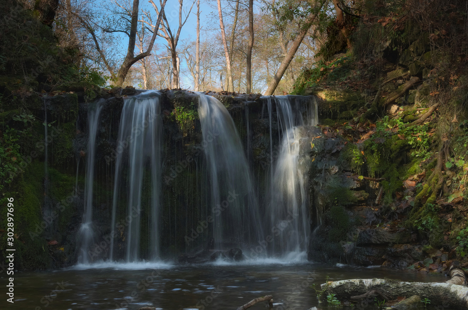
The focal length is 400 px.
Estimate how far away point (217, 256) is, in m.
9.203
